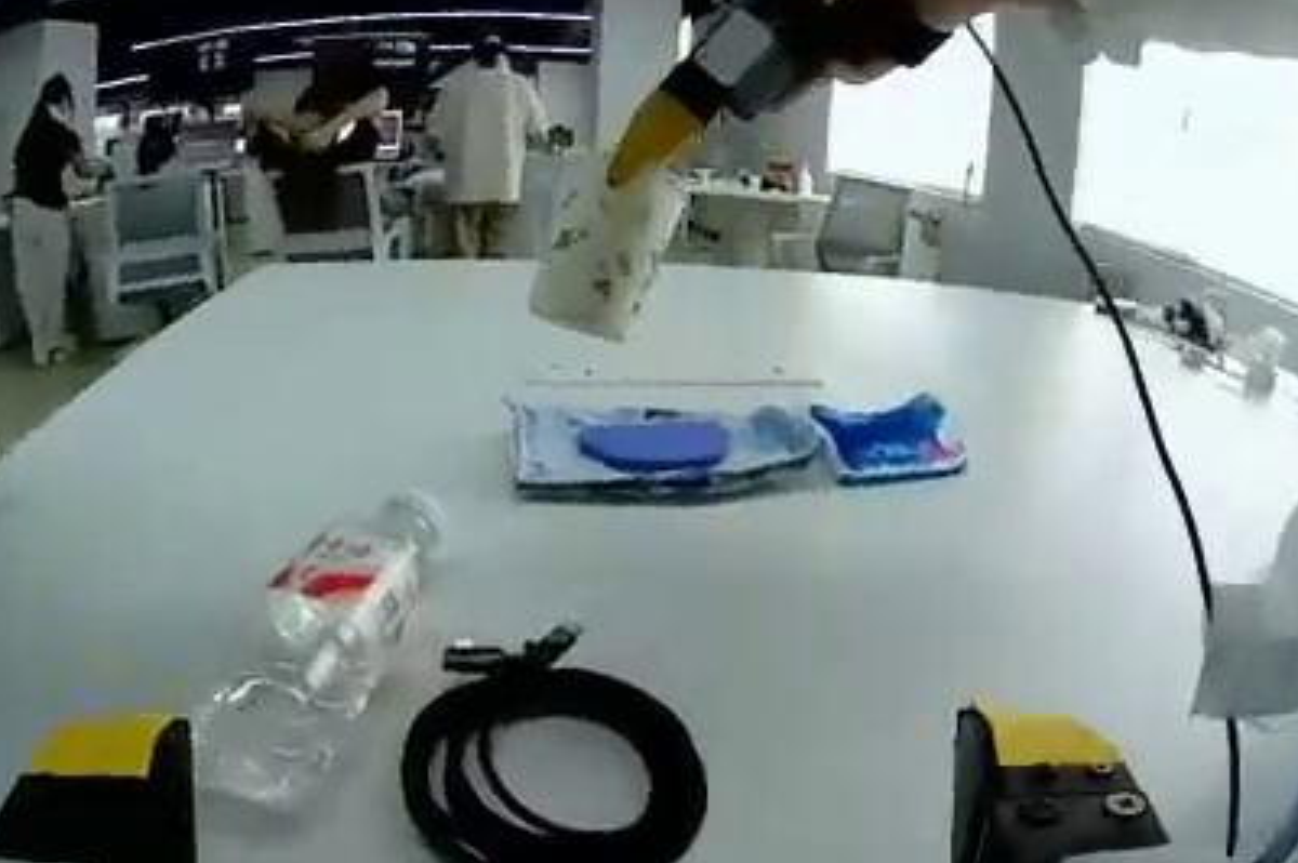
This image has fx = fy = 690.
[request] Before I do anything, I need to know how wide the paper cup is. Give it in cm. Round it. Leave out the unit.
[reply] 5
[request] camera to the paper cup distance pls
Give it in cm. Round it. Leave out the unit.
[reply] 31
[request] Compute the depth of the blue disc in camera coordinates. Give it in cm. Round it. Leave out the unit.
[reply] 47
